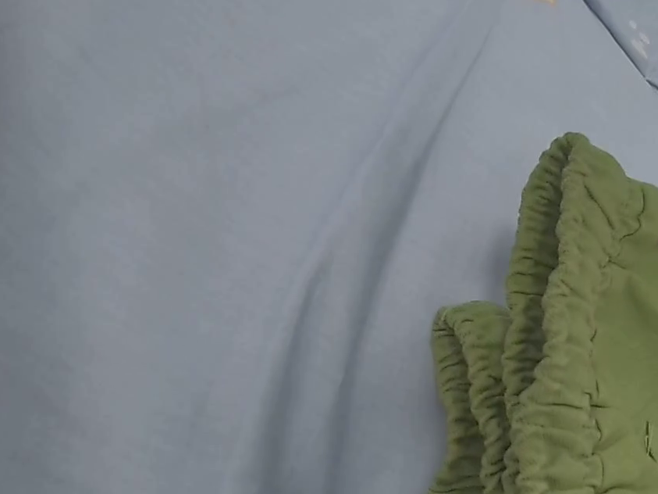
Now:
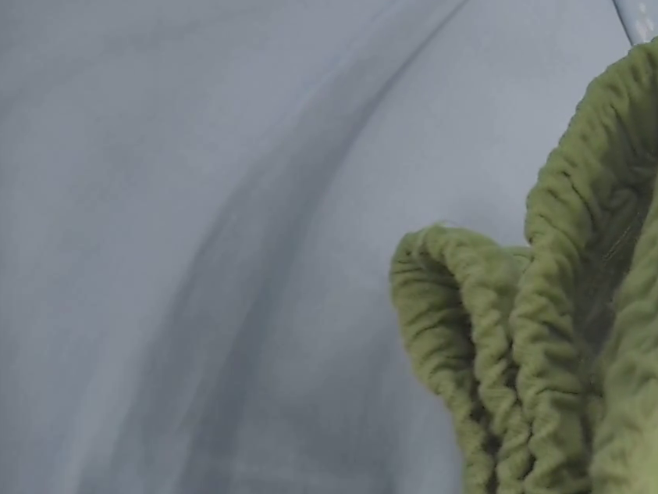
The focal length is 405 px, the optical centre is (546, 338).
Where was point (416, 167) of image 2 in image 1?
[473, 213]
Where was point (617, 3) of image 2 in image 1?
[608, 26]
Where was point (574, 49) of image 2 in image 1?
[584, 77]
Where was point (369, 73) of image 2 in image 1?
[410, 133]
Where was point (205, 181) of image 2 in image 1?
[280, 255]
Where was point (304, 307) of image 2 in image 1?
[397, 362]
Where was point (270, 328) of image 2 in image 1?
[368, 388]
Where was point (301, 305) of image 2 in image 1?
[394, 361]
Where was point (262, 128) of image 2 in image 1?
[324, 199]
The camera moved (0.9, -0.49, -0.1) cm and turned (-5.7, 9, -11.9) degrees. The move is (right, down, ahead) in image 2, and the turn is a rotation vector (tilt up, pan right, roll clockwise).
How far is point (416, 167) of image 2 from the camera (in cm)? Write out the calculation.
Same point in image 1: (473, 213)
Lens distortion: too large to triangulate
Depth ≈ 12.7 cm
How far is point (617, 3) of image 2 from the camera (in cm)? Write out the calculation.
Same point in image 1: (608, 26)
Lens distortion: too large to triangulate
Depth ≈ 32.3 cm
